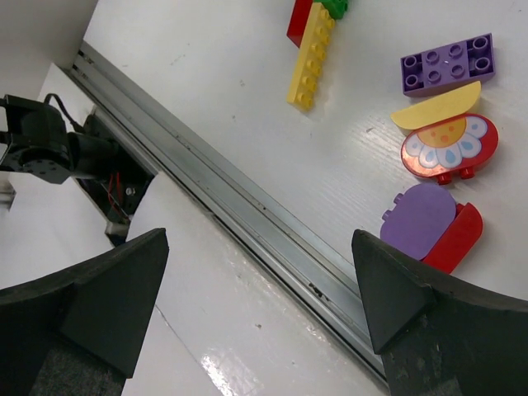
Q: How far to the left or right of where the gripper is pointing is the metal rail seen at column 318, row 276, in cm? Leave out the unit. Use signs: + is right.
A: +5.1
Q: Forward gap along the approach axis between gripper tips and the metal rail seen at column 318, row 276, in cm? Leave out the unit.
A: 6.3
